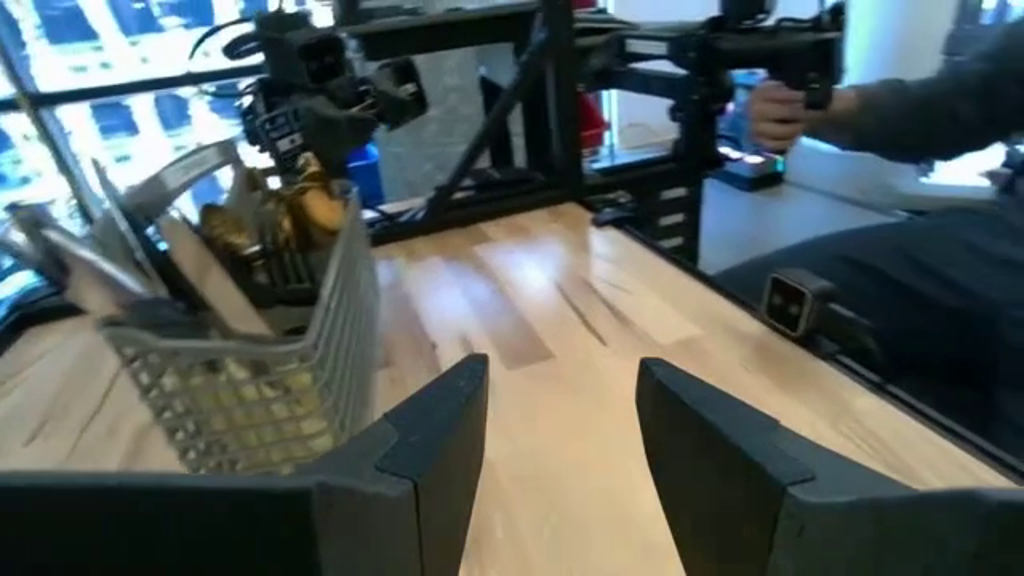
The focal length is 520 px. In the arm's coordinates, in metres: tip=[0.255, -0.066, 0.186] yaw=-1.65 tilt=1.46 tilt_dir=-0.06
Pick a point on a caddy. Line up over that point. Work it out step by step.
Caddy: at (242, 376)
Where the gripper would land: below the picture
Offset right in the picture ≈ -0.163 m
Offset up in the picture ≈ 0.128 m
Picture right, in the arm's axes = (cos(yaw), sin(yaw)) = (cos(-1.65), sin(-1.65)) = (-0.079, -0.997)
Picture up, in the arm's axes = (-sin(yaw), cos(yaw)) = (0.997, -0.079)
Move = offset right * picture right + offset up * picture up = -0.163 * (-0.079, -0.997) + 0.128 * (0.997, -0.079) = (0.140, 0.152) m
Target = tip + move = (0.255, -0.066) + (0.140, 0.152) = (0.395, 0.086) m
Distance to move = sqrt(0.140^2 + 0.152^2) = 0.207 m
Lined up already (within 0.02 m)? 0.207 >= 0.02, so no
